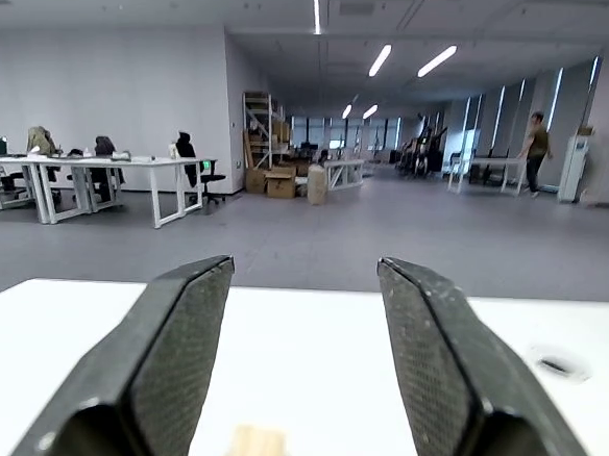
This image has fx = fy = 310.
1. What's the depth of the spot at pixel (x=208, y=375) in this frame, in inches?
About 3.0 inches
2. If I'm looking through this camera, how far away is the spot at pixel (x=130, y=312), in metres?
About 0.063 metres
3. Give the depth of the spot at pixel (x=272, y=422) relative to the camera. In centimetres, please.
About 23.6 centimetres
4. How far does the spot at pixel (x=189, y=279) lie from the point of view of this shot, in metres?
About 0.074 metres
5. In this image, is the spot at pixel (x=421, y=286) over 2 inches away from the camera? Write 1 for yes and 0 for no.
1
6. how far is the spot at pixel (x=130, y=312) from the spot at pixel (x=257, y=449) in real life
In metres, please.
About 0.167 metres
